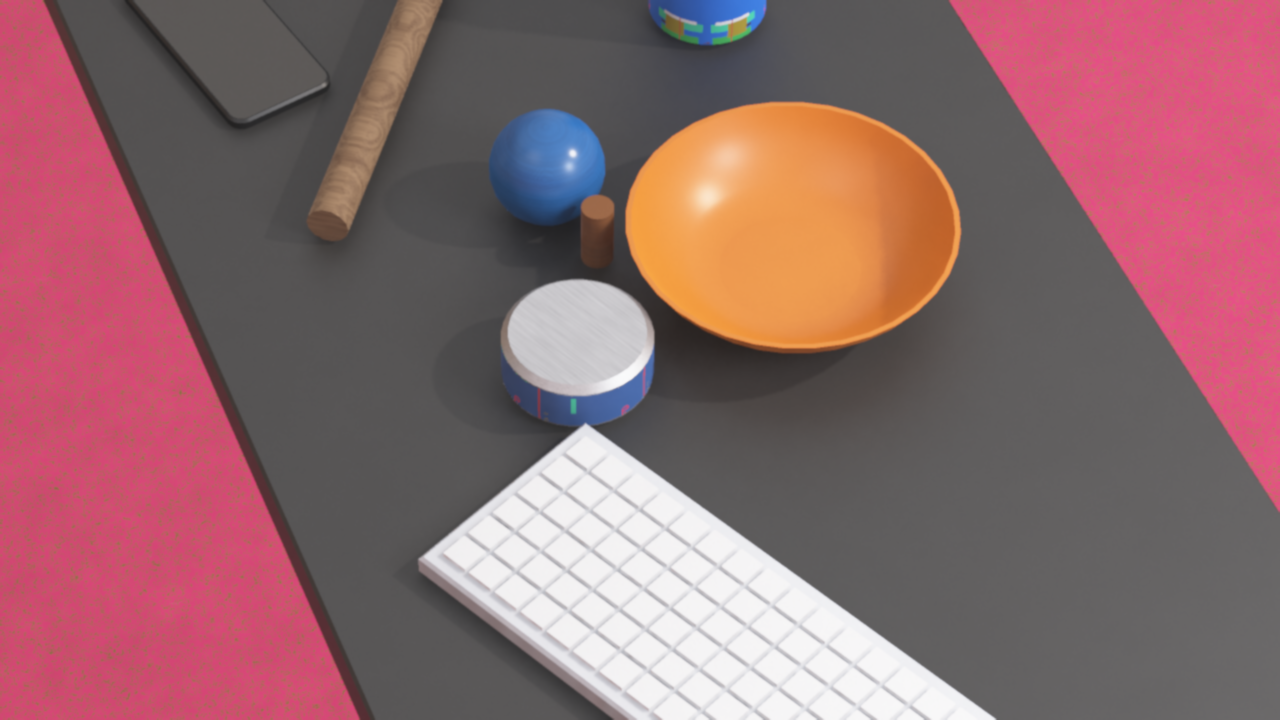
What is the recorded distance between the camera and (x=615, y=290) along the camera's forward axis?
226.2 centimetres

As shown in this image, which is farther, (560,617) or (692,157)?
(692,157)

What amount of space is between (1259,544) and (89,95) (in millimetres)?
750

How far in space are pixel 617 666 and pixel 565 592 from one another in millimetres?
56

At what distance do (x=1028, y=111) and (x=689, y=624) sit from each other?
1.573 m

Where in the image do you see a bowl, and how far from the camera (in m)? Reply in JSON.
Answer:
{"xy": [792, 226], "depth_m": 2.337}

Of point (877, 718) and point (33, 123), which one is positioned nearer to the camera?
point (877, 718)

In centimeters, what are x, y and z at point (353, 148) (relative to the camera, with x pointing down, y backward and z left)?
(-12.2, -234.4, 16.6)

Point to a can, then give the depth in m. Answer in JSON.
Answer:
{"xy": [577, 353], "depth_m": 2.231}

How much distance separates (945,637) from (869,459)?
127mm

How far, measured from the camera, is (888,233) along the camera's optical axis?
232.6 cm

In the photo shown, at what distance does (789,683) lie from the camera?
2.109 metres

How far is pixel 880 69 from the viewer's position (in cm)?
242.7

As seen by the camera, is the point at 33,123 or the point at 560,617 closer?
the point at 560,617

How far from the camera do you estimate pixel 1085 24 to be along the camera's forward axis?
3707 mm

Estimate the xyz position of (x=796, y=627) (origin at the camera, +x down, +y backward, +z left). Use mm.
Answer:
(141, -2136, -82)

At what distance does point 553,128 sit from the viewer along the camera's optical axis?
2.299 m

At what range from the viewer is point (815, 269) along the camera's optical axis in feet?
7.597

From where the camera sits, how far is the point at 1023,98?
3644mm
